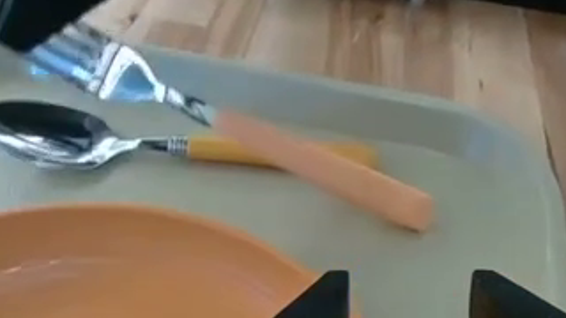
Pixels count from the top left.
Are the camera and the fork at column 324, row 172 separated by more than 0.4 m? No
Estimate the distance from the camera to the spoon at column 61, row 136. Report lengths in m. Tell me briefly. It's about 0.302 m away.
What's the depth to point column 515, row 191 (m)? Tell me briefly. Somewhere near 0.292 m.
